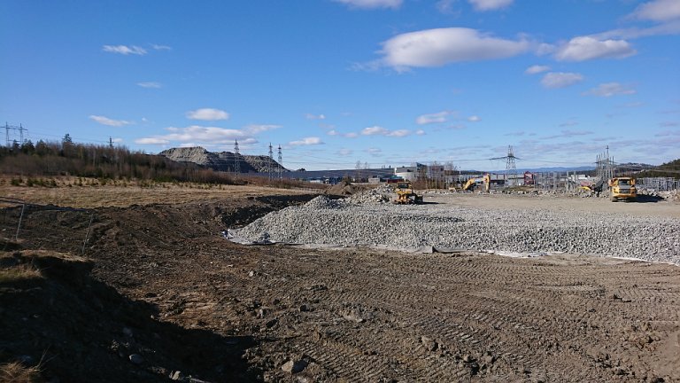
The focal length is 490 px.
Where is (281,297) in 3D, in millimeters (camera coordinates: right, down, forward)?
(-1162, 2088, 9586)

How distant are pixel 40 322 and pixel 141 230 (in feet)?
43.0

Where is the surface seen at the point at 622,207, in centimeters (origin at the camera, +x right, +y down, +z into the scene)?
(1896, 104, 3256)

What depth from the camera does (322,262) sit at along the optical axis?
1363cm

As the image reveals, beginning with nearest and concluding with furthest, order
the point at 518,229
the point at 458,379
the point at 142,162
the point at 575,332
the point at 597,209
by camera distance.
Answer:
the point at 458,379 → the point at 575,332 → the point at 518,229 → the point at 597,209 → the point at 142,162

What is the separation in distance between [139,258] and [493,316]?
9892mm

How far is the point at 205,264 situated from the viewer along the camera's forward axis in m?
13.3

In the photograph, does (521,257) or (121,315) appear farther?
(521,257)

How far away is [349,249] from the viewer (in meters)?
16.3

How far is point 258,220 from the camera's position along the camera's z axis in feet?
72.2

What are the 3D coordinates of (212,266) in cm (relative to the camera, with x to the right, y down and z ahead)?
(-345, 202, 1310)

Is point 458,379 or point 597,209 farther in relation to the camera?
point 597,209

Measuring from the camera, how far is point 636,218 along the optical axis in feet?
74.4

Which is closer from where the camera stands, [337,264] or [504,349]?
[504,349]

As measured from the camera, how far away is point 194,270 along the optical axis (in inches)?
492

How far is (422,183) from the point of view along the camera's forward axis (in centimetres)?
7725

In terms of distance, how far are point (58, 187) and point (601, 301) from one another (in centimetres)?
3237

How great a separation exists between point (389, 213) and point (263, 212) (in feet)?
23.0

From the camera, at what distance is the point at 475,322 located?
314 inches

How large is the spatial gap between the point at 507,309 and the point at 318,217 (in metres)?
13.1

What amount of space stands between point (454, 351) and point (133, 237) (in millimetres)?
12685

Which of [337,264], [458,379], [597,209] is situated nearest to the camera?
[458,379]

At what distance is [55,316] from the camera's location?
16.9 ft
